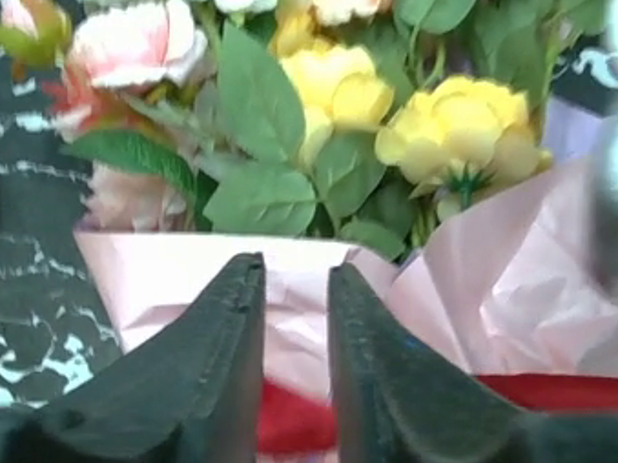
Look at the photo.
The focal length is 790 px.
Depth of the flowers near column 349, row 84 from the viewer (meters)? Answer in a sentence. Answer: The depth of the flowers near column 349, row 84 is 0.303 meters.
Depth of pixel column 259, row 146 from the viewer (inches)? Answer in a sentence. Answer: Looking through the camera, pixel column 259, row 146 is about 11.4 inches away.
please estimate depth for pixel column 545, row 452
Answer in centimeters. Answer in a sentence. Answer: Measured from the camera, pixel column 545, row 452 is 3.3 centimeters away.
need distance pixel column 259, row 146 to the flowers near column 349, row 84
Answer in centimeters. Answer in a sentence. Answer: A straight line from pixel column 259, row 146 to the flowers near column 349, row 84 would be 4.5 centimeters long.
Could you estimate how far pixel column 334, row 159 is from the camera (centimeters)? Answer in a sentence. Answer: The depth of pixel column 334, row 159 is 30.2 centimeters.
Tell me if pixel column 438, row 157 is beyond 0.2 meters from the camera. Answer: Yes.
